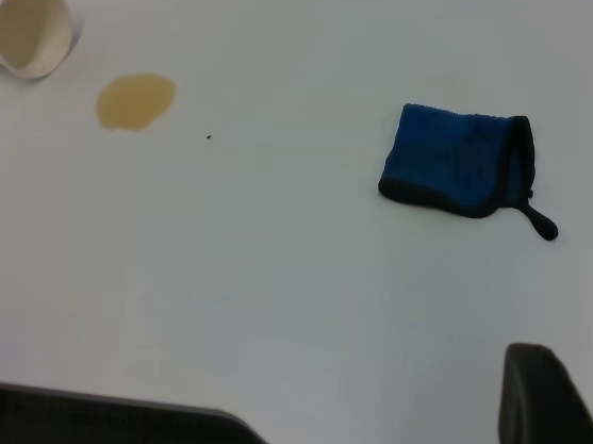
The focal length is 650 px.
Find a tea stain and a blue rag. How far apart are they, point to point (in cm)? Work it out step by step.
Tea stain: at (135, 99), depth ≈ 62.4 cm
Blue rag: at (462, 164), depth ≈ 57.2 cm
Difference across the image ≈ 31.0 cm
Depth difference = 62.4 - 57.2 = 5.2 cm
Distance = sqrt(difference across the image^2 + depth difference^2) = sqrt(31.0^2 + 5.2^2) = 31.4 cm
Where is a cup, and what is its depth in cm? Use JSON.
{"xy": [36, 25], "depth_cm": 64.5}
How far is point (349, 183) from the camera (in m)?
0.57
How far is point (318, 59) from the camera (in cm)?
65.3
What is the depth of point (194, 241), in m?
0.54
